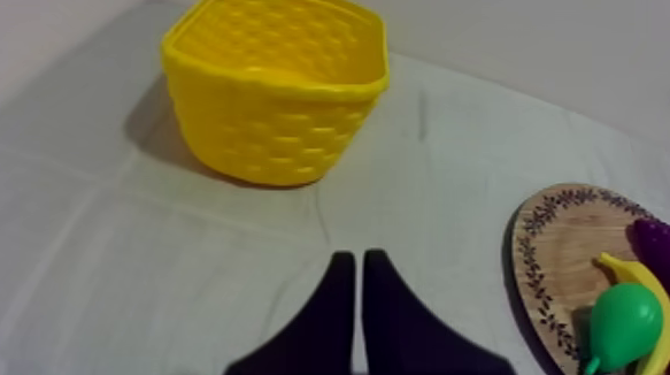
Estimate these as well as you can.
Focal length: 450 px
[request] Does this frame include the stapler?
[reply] no
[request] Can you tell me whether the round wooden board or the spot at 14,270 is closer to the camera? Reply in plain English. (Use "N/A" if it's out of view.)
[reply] From the camera's viewpoint, the closer of the round wooden board and the spot at 14,270 is the spot at 14,270.
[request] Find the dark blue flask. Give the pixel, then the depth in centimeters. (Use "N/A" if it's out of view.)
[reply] N/A
